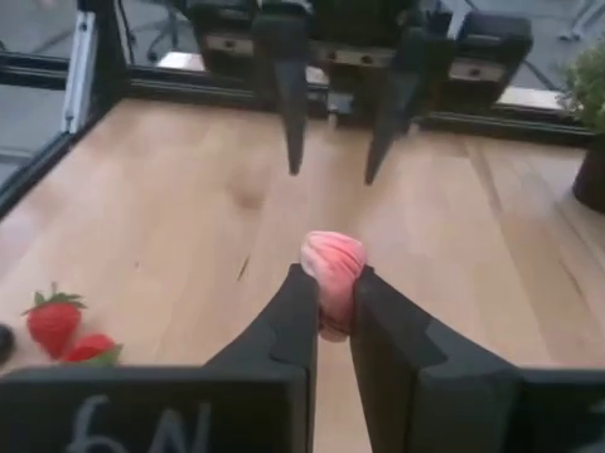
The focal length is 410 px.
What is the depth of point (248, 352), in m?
0.061
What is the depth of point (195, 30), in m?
0.233
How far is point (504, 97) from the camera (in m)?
0.605
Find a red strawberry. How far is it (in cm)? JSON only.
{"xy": [53, 318], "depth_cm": 26.6}
